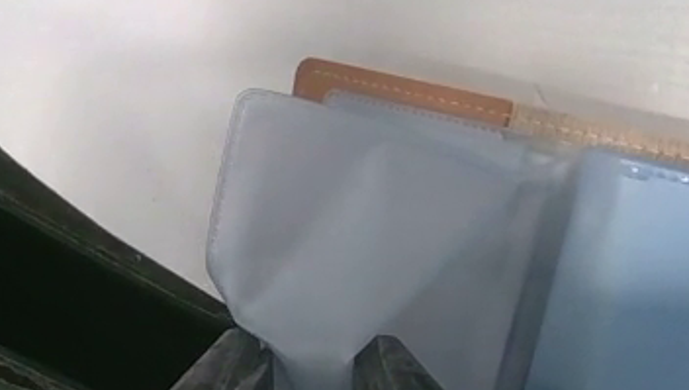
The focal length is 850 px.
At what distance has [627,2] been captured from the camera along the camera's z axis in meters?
0.159

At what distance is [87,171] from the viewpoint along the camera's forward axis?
34.0cm

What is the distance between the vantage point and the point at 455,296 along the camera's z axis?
0.151 metres

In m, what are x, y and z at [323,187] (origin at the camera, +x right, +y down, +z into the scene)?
(-0.004, -0.001, 0.148)

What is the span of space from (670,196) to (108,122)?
236 millimetres

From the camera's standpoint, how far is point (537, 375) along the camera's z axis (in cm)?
15.8

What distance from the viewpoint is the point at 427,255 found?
14.7 centimetres

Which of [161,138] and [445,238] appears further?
[161,138]

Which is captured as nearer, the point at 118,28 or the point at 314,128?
the point at 314,128

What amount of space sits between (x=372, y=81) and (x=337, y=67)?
15 millimetres

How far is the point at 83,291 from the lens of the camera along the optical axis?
17.3 centimetres

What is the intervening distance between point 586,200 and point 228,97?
13.8 centimetres

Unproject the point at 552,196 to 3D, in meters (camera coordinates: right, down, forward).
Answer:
(0.039, 0.001, 0.158)

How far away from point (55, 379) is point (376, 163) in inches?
2.57

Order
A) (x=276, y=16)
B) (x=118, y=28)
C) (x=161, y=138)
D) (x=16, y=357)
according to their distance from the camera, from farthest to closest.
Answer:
(x=118, y=28) > (x=161, y=138) > (x=276, y=16) > (x=16, y=357)

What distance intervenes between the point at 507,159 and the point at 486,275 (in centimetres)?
2.2

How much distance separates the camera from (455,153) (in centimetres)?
15.3

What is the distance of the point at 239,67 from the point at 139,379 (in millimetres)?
113

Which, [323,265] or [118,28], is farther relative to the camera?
[118,28]

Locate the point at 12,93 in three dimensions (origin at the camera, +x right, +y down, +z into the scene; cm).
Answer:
(-16.4, -5.0, 41.6)

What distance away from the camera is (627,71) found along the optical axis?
0.157m

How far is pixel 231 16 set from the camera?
0.866ft

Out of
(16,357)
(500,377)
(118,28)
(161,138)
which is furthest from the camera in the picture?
(118,28)
